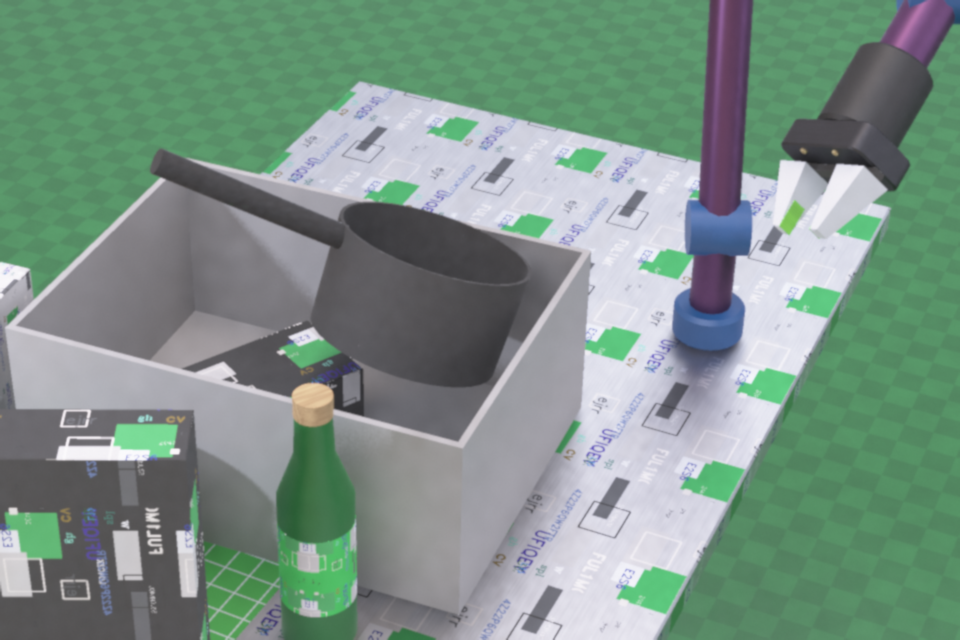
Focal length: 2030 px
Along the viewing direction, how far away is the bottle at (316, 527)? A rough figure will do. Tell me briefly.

1.5 m from the camera.

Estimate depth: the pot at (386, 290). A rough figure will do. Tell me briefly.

That's 1.6 m.

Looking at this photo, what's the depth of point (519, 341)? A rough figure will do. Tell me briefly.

1.8 m, roughly.

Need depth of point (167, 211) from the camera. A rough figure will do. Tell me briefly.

1.9 m.

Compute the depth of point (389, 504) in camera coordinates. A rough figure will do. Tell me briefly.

I'd estimate 1.6 m.

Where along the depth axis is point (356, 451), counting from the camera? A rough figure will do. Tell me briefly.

That's 1.6 m.

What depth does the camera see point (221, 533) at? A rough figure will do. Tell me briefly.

Around 1.7 m.

